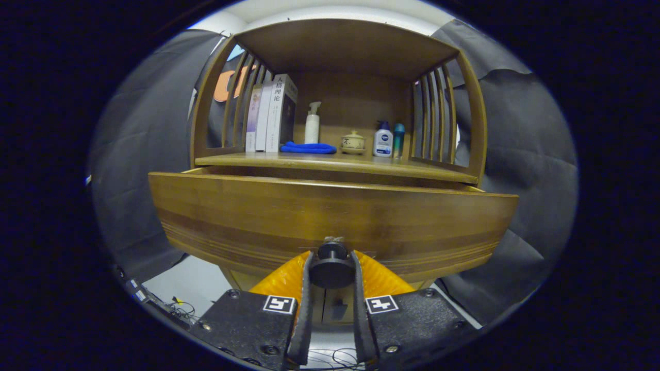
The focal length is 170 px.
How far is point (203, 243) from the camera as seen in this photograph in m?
0.141

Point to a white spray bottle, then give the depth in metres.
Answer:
(312, 123), 0.480 metres

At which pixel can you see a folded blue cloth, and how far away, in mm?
[308, 148], 404 mm

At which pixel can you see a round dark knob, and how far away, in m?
(331, 268), 0.102 m

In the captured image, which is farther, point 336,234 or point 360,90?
point 360,90

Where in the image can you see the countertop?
(335, 164)

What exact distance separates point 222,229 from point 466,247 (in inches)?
11.09

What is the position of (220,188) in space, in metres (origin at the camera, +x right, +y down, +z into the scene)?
(-0.105, 0.001, 0.127)

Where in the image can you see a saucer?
[353,141]

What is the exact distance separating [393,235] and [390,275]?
2.03 inches

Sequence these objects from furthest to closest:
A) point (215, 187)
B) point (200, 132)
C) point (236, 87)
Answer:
1. point (236, 87)
2. point (200, 132)
3. point (215, 187)

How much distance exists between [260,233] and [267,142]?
331mm

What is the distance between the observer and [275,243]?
0.139 meters

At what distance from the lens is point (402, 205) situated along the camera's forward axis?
131 millimetres

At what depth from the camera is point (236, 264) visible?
14.5 cm

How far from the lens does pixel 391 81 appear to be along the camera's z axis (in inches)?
18.35

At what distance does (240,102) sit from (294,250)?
423 mm

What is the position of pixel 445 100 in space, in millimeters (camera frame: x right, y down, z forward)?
(290, -262, 299)

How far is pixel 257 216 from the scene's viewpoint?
133 millimetres

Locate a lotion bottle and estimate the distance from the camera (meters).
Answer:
[382, 140], 0.494 meters

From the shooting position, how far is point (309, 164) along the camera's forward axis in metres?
0.222

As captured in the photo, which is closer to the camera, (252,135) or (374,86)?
(252,135)

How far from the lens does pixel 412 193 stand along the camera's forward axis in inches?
5.06
